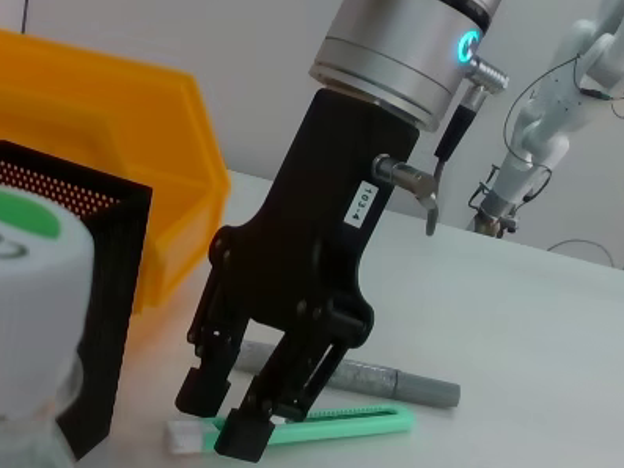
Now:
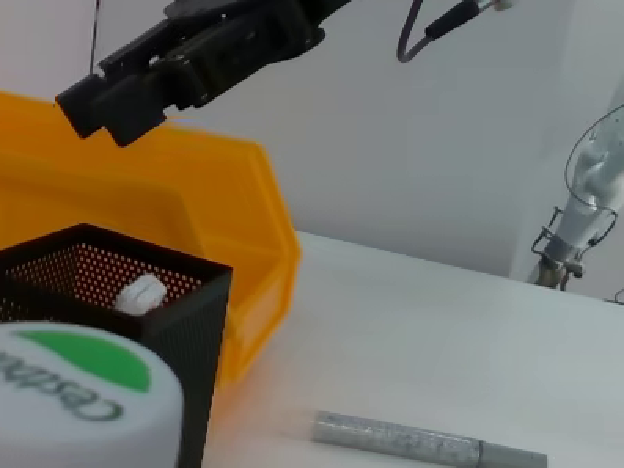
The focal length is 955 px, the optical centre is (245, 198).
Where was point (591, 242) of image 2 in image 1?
[526, 198]
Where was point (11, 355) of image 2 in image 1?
moved
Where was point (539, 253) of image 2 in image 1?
[476, 208]
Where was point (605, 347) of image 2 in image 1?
[526, 289]
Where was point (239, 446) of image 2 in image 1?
[159, 372]
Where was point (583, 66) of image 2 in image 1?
[527, 25]
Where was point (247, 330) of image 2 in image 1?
[170, 258]
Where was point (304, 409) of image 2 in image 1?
hidden
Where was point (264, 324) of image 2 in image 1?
[190, 254]
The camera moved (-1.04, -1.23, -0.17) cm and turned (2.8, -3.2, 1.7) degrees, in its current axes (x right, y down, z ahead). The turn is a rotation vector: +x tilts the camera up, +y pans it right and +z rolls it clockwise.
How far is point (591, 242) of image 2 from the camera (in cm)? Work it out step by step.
Same point in image 1: (526, 198)
Lens distortion: small
Corrected for the turn = (526, 198) rotated by (-2.8, 3.2, -1.7) degrees = (586, 236)
Parallax in y = 236 - 242 = -6 px, too small to triangulate
Estimated depth ≈ 186.3 cm
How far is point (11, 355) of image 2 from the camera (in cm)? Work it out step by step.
Same point in image 1: it moved, so can't triangulate
Estimated depth ≈ 11.0 cm
